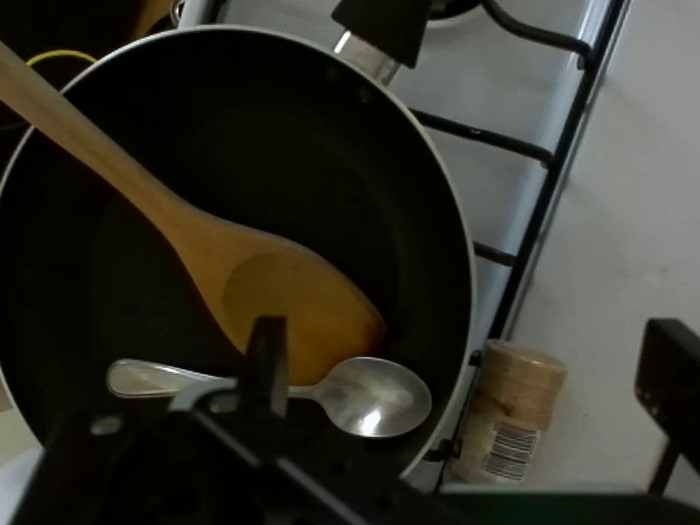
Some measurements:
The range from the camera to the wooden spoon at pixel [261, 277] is 34.3 centimeters.
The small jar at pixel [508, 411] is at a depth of 34.3 centimeters.
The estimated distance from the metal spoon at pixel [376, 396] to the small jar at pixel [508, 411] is 6.9 centimeters.
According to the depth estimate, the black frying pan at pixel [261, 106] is 36.2 centimeters from the camera.
